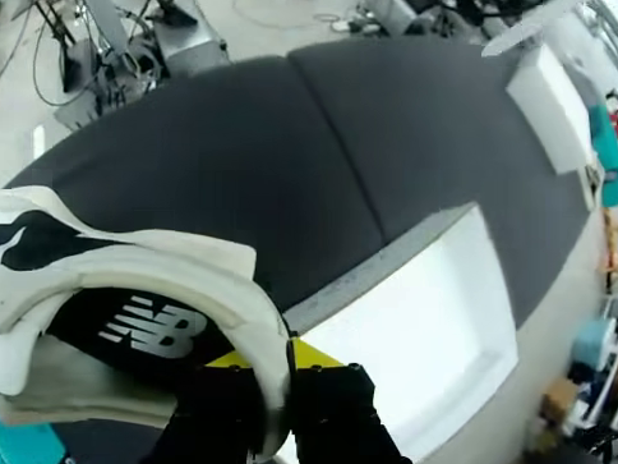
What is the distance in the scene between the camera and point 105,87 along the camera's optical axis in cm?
78.2

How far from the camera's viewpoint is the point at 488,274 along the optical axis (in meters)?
0.314

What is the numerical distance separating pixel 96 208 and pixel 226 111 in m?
0.242

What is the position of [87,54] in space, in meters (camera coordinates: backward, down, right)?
(-0.685, -0.813, -0.945)

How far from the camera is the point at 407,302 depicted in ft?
0.901

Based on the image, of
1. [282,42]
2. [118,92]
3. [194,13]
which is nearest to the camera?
[194,13]

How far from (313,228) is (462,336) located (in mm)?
254

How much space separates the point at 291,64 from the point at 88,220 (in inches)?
16.01

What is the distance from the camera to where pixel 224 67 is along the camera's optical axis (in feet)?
1.209

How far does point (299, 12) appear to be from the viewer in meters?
1.317

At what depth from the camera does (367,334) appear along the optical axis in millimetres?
260

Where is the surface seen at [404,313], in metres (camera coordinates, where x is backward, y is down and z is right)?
(-0.273, 0.088, 0.105)

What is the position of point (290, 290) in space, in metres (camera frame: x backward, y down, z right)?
(-0.347, 0.077, -0.024)

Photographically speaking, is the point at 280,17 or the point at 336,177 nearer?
the point at 336,177

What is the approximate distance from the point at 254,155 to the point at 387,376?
0.329 m

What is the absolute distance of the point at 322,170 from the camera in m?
0.377

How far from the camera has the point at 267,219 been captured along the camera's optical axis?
35.2 centimetres

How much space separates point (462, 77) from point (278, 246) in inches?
22.76

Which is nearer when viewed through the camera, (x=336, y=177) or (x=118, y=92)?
(x=336, y=177)

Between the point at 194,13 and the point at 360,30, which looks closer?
the point at 194,13

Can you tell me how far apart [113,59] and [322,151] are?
3.532 feet

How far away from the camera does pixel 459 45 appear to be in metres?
0.511

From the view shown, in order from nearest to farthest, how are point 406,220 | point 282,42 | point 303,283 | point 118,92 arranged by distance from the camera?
point 303,283 < point 406,220 < point 118,92 < point 282,42
